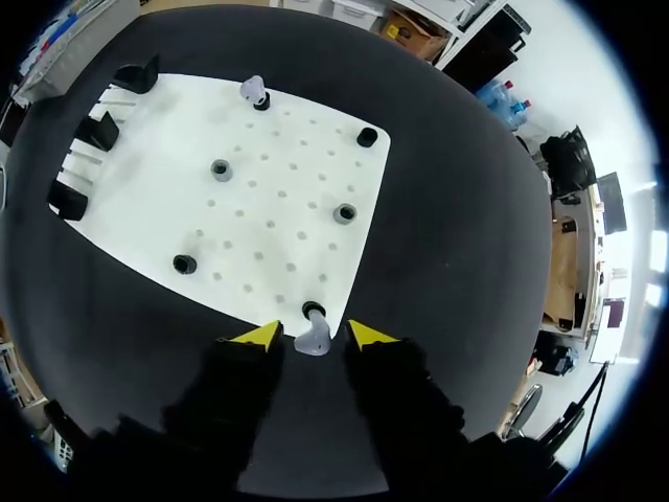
The real-world distance between the spot at pixel x=249, y=277 and the pale earbud at x=309, y=339 is approximately 5 centimeters.
The direct distance between the spot at pixel x=335, y=403 and the board at x=283, y=200 works out to 15 centimeters.
The camera's distance to the board at x=283, y=200 comes out to 13 centimeters.
The camera sees the spot at pixel x=358, y=188 at a depth of 14 centimeters.
In this image, the depth of the spot at pixel x=341, y=129 is roughly 14 centimeters.
The camera's distance to the pale earbud at x=309, y=339 comes out to 9 centimeters.
Of the spot at pixel x=482, y=339 and the spot at pixel x=335, y=403, the one in front from the camera's view is the spot at pixel x=335, y=403.
